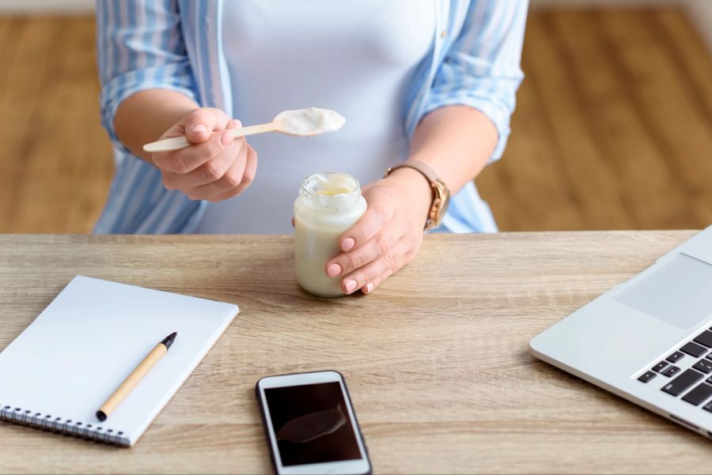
**Which one's nearer, the jar of yogurt at pixel column 323, row 228 or the point at column 359, row 24? Answer in JSON.**
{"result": "jar of yogurt at pixel column 323, row 228"}

**please estimate depth for the wristwatch at pixel column 437, row 190
(in m) Answer in JSON.**
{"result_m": 1.32}

**Depth check: which is nearer the camera, the point at column 354, row 77 or the wooden spoon at pixel column 279, row 123? Answer in JSON.**
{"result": "wooden spoon at pixel column 279, row 123"}

